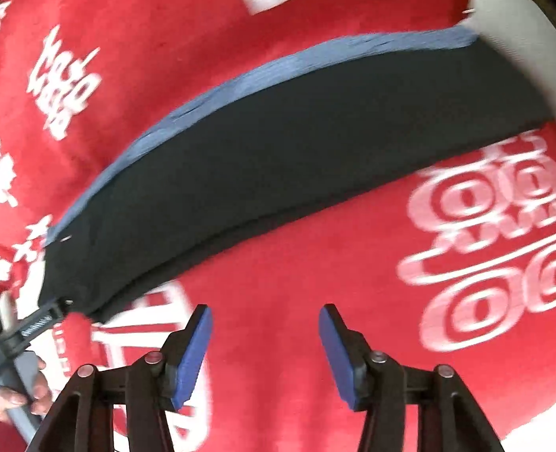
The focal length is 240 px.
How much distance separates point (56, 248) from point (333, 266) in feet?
1.830

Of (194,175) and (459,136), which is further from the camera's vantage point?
(194,175)

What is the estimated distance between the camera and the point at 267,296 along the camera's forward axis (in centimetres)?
18.2

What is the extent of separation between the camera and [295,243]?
7.40 inches

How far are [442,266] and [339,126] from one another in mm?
142

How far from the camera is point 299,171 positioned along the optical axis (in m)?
0.204

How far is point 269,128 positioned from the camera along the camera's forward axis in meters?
0.228

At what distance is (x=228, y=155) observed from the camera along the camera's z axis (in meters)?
0.238

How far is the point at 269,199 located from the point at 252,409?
0.183 m

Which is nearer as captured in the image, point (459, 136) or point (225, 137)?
point (459, 136)

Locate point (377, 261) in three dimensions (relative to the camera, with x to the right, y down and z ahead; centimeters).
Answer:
(7.0, 2.4, 16.1)

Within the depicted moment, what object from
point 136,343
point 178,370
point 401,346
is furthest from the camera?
point 136,343

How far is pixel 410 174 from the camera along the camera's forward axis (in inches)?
6.68

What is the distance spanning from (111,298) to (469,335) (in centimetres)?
39.6

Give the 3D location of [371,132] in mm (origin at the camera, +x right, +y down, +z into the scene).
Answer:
(80, -82, 188)

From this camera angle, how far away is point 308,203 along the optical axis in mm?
195

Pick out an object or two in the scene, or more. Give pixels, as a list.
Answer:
- tabletop (509,30)

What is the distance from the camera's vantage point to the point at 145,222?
269 mm
